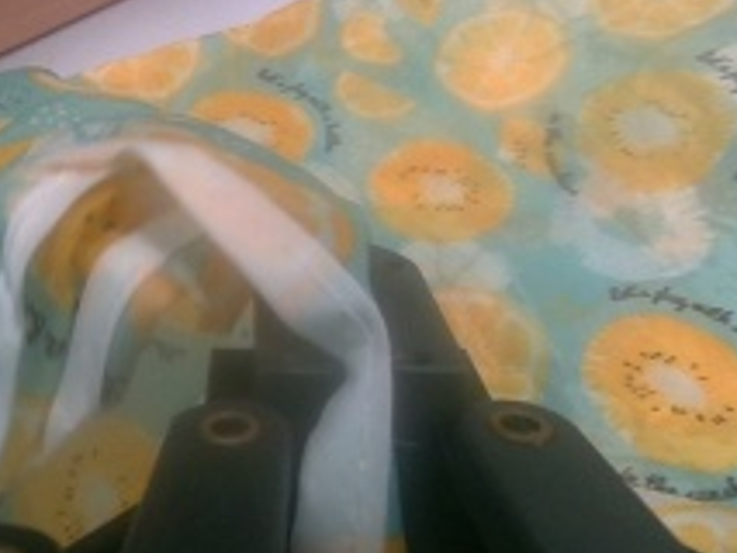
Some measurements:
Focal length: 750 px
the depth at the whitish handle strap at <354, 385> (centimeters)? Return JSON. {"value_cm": 8.2}
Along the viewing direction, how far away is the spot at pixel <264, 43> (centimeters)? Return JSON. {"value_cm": 30.4}
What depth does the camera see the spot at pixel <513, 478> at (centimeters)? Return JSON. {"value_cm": 6.6}
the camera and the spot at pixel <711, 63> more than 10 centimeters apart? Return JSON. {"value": true}
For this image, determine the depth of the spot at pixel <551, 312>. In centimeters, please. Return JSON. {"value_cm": 22.6}
